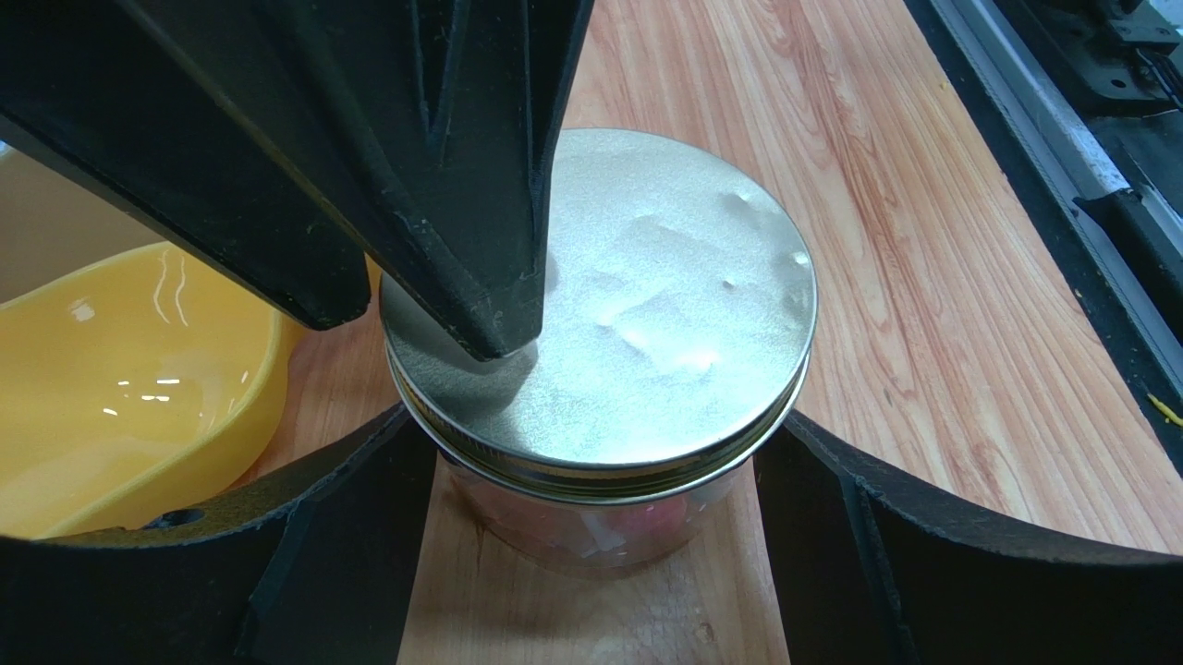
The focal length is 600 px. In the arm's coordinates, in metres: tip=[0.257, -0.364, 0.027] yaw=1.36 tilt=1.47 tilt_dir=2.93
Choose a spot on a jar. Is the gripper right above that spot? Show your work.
Jar: pixel (598, 526)
Going straight down, the gripper lands at: (597, 414)
Error right in the picture ≈ 0.000 m
Error up in the picture ≈ -0.035 m
Picture right, in the arm's axes = (cos(yaw), sin(yaw)) = (cos(1.36), sin(1.36)) = (0.209, 0.978)
Picture up, in the arm's axes = (-sin(yaw), cos(yaw)) = (-0.978, 0.209)
Move = error right × picture right + error up × picture up = 0.000 × (0.209, 0.978) + (-0.035) × (-0.978, 0.209) = (0.034, -0.007) m
New position = tip + move = (0.257, -0.364) + (0.034, -0.007) = (0.291, -0.371) m
Length of the move = √(0.034² + (-0.007)²) = 0.035 m
Lined up (within 0.02 m)? 0.035 ≥ 0.02, so no
